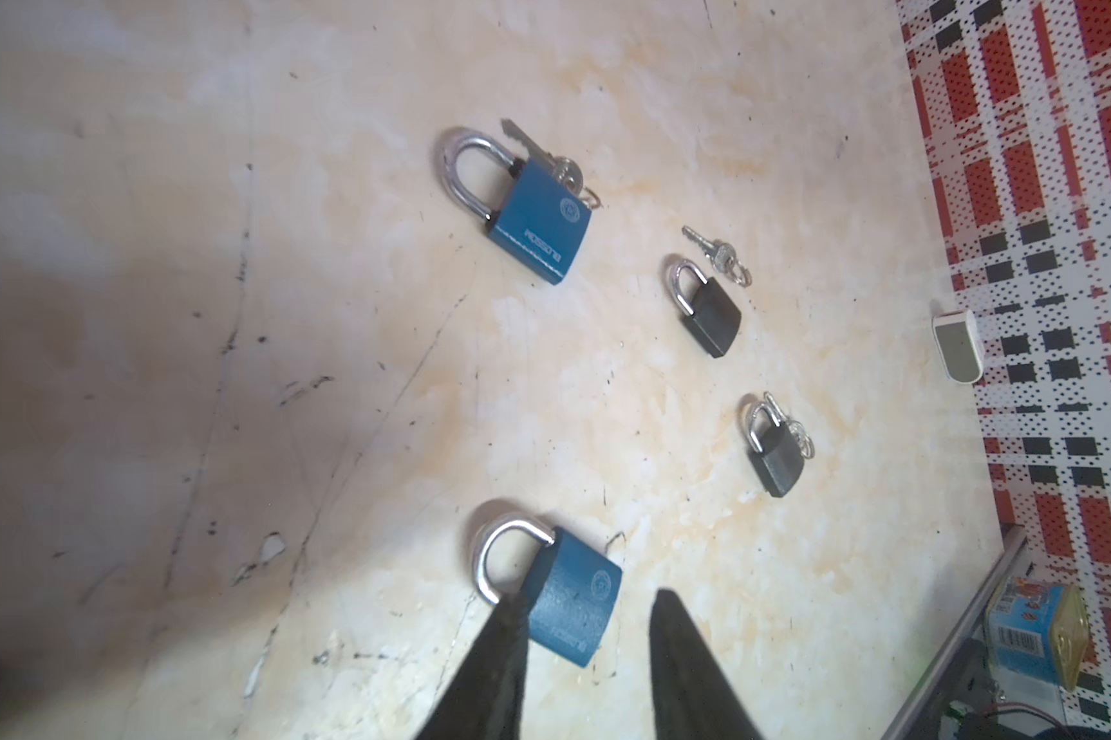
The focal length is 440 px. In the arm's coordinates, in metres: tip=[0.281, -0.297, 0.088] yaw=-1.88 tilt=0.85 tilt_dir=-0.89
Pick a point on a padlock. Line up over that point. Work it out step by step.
Padlock: pixel (714, 318)
Spot straight below the gripper: (469, 561)
Error right in the picture ≈ 0.124 m
Error up in the picture ≈ 0.105 m
Picture right, in the arm's axes = (cos(yaw), sin(yaw)) = (cos(-1.88), sin(-1.88)) = (-0.304, -0.953)
Picture up, in the arm's axes = (-sin(yaw), cos(yaw)) = (0.953, -0.304)
Move = error right * picture right + error up * picture up = 0.124 * (-0.304, -0.953) + 0.105 * (0.953, -0.304) = (0.062, -0.150) m
Target = tip + move = (0.281, -0.297) + (0.062, -0.150) = (0.343, -0.447) m
Length of the move = sqrt(0.062^2 + (-0.150)^2) = 0.162 m
Lined up before the move (within 0.02 m)? 0.162 >= 0.02, so no
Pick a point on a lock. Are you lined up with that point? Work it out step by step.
Lock: pixel (537, 226)
Spot straight below the gripper: (469, 561)
Error right in the picture ≈ 0.015 m
Error up in the picture ≈ 0.120 m
Picture right, in the arm's axes = (cos(yaw), sin(yaw)) = (cos(-1.88), sin(-1.88)) = (-0.304, -0.953)
Picture up, in the arm's axes = (-sin(yaw), cos(yaw)) = (0.953, -0.304)
Move = error right * picture right + error up * picture up = 0.015 * (-0.304, -0.953) + 0.120 * (0.953, -0.304) = (0.110, -0.051) m
Target = tip + move = (0.281, -0.297) + (0.110, -0.051) = (0.391, -0.348) m
Length of the move = sqrt(0.110^2 + (-0.051)^2) = 0.121 m
Lined up (within 0.02 m)? 0.121 >= 0.02, so no
